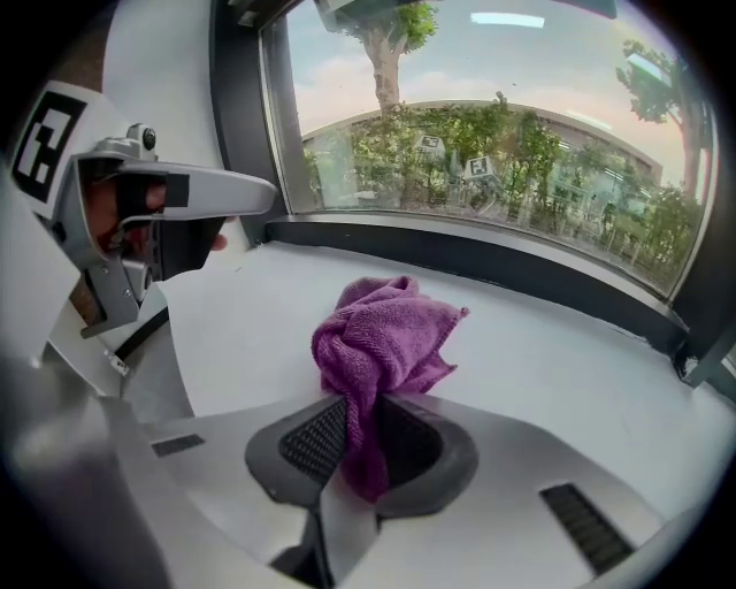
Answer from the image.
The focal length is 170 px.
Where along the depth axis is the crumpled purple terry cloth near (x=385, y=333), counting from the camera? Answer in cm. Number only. 10.4
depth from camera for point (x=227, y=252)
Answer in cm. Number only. 36.3
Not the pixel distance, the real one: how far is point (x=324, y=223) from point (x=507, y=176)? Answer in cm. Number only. 30.8
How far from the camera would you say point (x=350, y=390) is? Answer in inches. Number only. 3.7
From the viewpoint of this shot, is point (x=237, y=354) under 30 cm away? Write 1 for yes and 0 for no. 1
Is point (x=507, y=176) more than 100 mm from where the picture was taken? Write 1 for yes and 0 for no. 1
